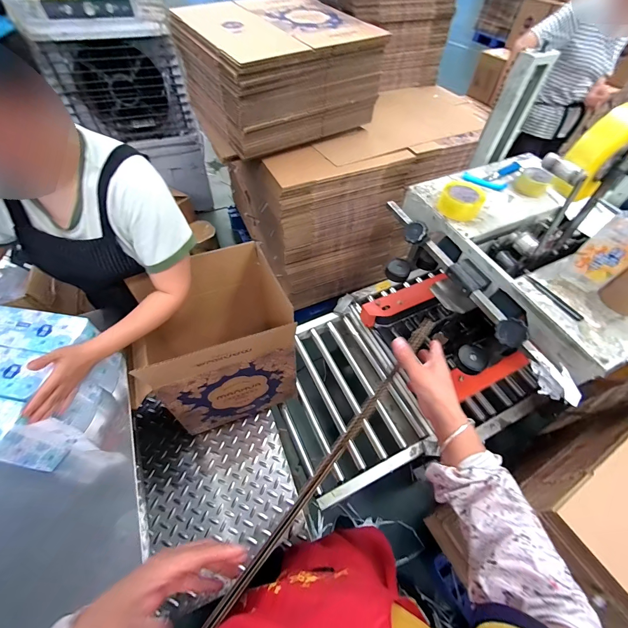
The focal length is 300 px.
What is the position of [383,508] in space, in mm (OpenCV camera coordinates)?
(280, 785, 1213)

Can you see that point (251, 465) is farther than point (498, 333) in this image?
Yes

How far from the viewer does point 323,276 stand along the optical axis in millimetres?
1599

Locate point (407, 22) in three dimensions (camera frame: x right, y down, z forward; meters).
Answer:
(0.417, -1.295, 1.338)

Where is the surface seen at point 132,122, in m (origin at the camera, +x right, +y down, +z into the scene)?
(-1.074, -1.135, 1.784)

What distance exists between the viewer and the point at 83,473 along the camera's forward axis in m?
0.638

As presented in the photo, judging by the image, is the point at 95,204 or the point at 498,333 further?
the point at 498,333

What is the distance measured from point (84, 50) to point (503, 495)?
2227mm

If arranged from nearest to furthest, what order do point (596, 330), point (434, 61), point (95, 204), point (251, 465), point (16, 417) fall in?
point (16, 417) → point (95, 204) → point (596, 330) → point (251, 465) → point (434, 61)

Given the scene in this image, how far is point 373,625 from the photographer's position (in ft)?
0.718

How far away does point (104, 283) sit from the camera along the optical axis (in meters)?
0.737

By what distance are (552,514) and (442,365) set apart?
0.467m

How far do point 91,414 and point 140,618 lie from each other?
0.505 metres

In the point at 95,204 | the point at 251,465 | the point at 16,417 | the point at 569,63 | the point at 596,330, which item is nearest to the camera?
the point at 16,417

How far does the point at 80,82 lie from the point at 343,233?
155.1 centimetres

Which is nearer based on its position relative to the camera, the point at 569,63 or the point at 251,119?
the point at 251,119

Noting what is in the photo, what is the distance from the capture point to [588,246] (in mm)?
677

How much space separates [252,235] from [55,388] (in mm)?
1559

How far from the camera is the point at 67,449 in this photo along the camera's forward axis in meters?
0.583

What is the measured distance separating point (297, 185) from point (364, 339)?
0.652 meters

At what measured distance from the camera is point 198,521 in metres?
0.780

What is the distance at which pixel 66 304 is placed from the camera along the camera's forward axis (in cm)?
89.1

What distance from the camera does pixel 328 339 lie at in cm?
130.7
